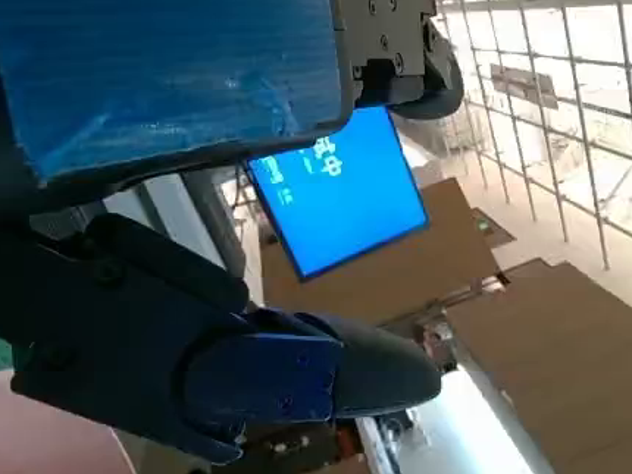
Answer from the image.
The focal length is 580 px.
The spot at (324, 191) — depth? -> Somewhere near 130 cm.
How long would a straight line from the spot at (465, 132) to the spot at (331, 223) be? -> Around 409 cm.
What's the depth to the spot at (359, 153)? -> Its depth is about 128 cm.
Does the spot at (494, 178) appear closer to the camera than the spot at (347, 276) in this picture? True or false? -> False
What is the distance between the spot at (534, 336) and the spot at (324, 191), measured point to point? -> I get 207 cm.
distance from camera to the spot at (534, 336)? -> Depth: 293 cm.
closer to camera: the spot at (331, 223) or the spot at (465, 132)? -> It's the spot at (331, 223).
